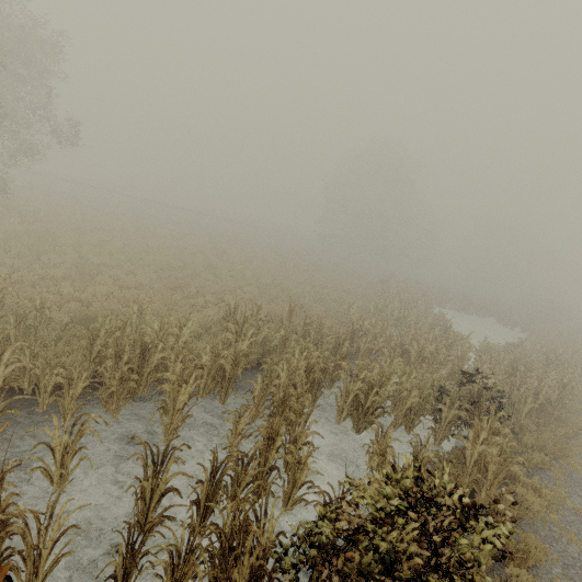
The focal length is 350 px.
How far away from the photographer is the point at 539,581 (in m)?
5.99

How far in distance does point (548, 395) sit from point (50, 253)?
2042 centimetres

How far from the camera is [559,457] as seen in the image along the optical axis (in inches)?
409

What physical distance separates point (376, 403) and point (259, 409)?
10.1 feet

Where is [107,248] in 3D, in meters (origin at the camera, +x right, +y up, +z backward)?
(-10.06, 2.39, -19.95)

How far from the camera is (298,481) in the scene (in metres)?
6.25

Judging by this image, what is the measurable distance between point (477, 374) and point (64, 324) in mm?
12076

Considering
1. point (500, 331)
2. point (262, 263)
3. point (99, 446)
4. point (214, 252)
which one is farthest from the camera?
point (500, 331)

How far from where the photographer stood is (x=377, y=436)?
7935 mm

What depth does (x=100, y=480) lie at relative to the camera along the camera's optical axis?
242 inches

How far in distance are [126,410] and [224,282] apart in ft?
38.5

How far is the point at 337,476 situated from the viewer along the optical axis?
7.74 m

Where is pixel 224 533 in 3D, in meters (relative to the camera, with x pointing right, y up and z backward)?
(-0.79, -2.89, -4.28)

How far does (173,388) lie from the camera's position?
22.5ft

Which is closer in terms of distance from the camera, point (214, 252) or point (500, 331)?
point (214, 252)

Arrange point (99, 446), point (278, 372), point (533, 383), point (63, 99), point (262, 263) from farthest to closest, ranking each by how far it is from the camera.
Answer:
point (63, 99) > point (262, 263) > point (533, 383) > point (278, 372) > point (99, 446)

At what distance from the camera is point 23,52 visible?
1826 cm

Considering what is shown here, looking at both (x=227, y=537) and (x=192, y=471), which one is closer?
(x=227, y=537)

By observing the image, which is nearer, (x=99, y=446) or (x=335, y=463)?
(x=99, y=446)
